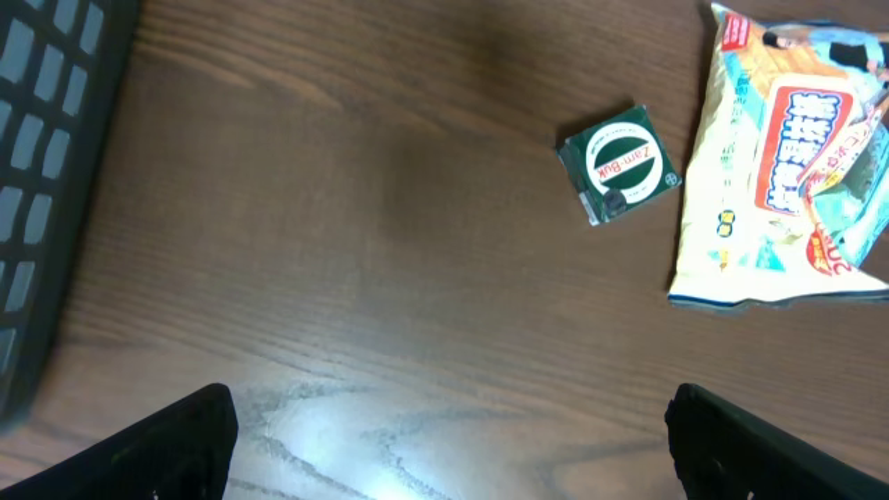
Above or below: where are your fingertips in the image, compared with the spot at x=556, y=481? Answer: Above
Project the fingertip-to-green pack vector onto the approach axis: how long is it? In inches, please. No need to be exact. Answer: 9 inches
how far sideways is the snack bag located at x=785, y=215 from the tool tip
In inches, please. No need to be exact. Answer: Right: 9 inches
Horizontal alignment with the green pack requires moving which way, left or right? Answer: Right
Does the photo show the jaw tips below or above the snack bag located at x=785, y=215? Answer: Below
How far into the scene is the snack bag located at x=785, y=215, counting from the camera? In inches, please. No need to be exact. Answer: 12 inches
